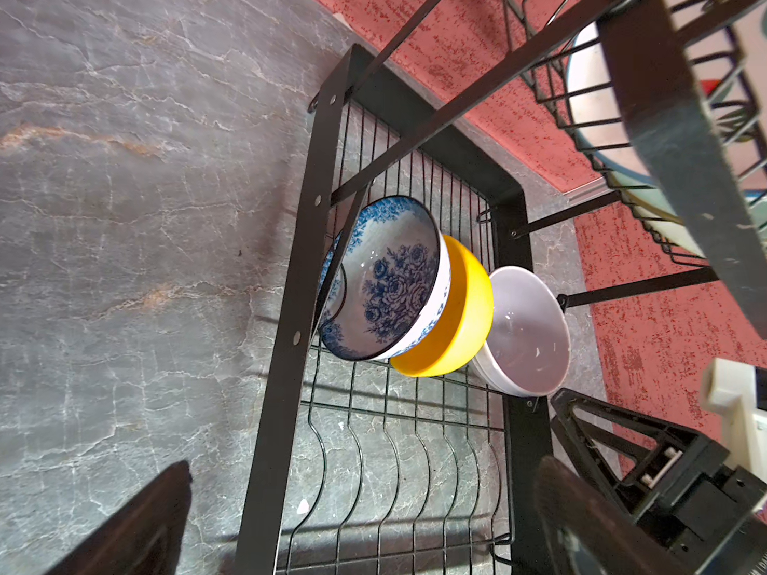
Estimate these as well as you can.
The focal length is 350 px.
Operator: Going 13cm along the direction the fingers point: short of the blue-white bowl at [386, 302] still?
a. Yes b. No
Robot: a. Yes
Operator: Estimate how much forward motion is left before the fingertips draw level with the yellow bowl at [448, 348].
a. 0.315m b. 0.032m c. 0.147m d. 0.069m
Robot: c. 0.147m
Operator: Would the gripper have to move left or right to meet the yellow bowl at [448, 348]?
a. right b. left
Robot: a. right
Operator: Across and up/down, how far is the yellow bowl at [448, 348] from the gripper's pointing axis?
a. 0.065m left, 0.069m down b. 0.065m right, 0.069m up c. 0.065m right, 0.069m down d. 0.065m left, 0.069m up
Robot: c. 0.065m right, 0.069m down
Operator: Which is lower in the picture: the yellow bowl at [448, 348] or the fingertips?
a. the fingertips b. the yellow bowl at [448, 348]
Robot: a. the fingertips
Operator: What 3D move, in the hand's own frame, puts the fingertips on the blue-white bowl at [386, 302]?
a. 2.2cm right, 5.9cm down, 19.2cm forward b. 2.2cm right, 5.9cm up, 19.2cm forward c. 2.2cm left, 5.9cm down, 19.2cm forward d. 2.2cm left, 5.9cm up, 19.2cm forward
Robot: a. 2.2cm right, 5.9cm down, 19.2cm forward
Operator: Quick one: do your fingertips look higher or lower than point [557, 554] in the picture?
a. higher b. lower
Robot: a. higher
